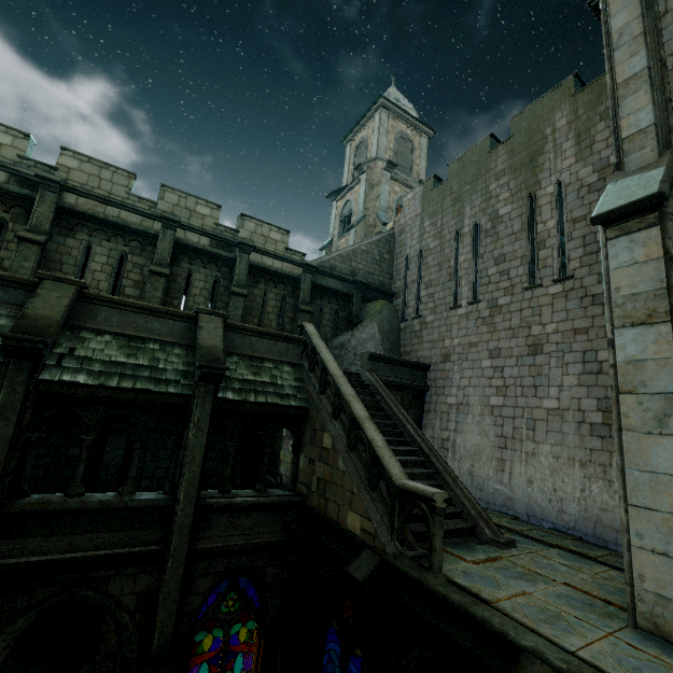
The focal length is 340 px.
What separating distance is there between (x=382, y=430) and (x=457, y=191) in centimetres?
1159

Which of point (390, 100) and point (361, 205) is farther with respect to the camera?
point (390, 100)

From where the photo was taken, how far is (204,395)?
8.33m

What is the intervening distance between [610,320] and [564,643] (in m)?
4.49

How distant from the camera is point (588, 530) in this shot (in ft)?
27.0

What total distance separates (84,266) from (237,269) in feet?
20.9

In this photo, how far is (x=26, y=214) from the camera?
10.9 metres

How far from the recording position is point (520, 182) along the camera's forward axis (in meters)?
12.7

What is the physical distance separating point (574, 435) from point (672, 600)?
5243 mm

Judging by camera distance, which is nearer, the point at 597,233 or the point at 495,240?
the point at 597,233

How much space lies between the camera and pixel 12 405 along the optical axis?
6582mm

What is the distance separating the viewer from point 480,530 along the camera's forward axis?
764 cm

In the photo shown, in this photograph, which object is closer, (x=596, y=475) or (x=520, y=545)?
(x=520, y=545)

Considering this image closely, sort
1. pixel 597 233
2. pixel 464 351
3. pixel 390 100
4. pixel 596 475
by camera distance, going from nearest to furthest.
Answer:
pixel 596 475 < pixel 597 233 < pixel 464 351 < pixel 390 100

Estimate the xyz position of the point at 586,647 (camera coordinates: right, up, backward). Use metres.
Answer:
(2.97, -3.69, -4.07)

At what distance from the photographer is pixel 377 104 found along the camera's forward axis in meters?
26.4

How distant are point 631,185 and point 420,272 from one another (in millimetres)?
11098

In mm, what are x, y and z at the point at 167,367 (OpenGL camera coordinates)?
(-4289, -790, -8791)

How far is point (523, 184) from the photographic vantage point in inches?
495

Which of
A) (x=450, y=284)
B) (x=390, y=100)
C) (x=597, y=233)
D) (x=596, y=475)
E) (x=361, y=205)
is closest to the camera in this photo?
(x=596, y=475)

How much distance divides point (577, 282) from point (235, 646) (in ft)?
62.4

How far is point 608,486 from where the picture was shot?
8168 mm

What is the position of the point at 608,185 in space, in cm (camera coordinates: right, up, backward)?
(500, 277, -629)
